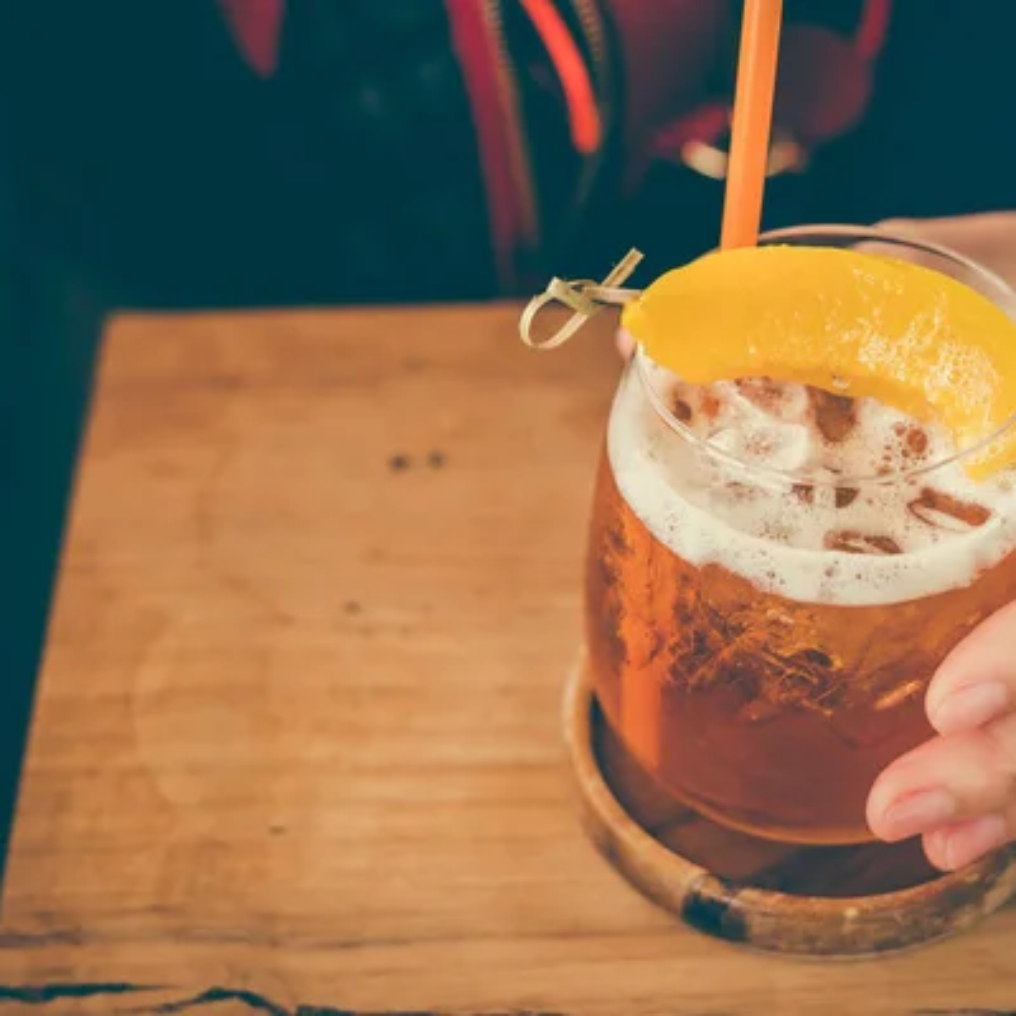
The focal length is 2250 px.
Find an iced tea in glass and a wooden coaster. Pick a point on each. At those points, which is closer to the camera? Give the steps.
Iced tea in glass: pixel (798, 575), depth ≈ 43.0 cm
Wooden coaster: pixel (773, 872), depth ≈ 50.2 cm
Depths: 43.0 < 50.2
Closer to the camera: iced tea in glass
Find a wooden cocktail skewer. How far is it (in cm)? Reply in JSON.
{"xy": [623, 295], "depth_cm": 43.8}
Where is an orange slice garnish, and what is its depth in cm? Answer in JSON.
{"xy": [852, 339], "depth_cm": 44.2}
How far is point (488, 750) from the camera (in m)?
0.542
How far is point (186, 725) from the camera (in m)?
0.549
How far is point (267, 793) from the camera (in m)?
0.534
